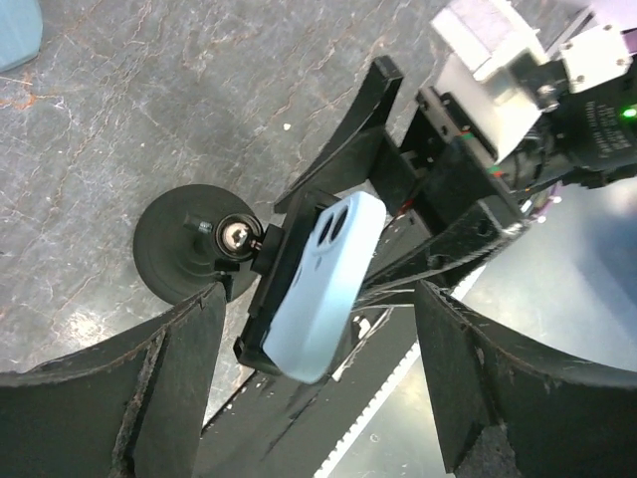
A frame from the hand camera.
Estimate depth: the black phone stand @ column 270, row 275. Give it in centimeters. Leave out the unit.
19.7
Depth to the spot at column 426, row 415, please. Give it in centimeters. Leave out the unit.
43.7
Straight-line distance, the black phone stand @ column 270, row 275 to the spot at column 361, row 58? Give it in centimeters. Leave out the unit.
33.0
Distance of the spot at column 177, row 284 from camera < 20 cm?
No.
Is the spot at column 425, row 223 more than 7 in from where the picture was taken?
Yes.
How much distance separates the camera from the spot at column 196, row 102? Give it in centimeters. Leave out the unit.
36.1
